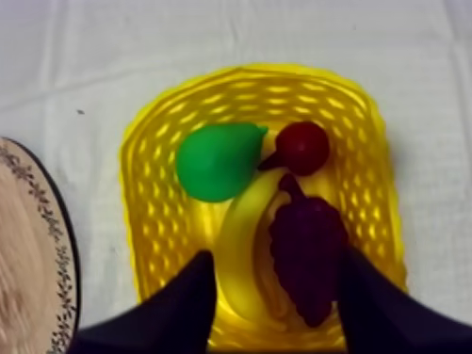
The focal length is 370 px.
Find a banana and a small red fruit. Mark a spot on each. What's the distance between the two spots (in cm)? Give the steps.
Banana: pixel (241, 246), depth ~ 30.3 cm
Small red fruit: pixel (301, 147), depth ~ 29.6 cm
Gap in the image plane ~ 9.6 cm
Depth gap = 30.3 - 29.6 = 0.7 cm
Total distance = sqrt(gap in the image plane**2 + depth gap**2) = sqrt(9.6**2 + 0.7**2) = 9.6 cm
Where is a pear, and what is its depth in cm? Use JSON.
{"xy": [217, 162], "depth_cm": 27.8}
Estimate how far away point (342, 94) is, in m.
0.254
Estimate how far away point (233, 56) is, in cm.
34.8
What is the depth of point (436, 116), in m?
0.343
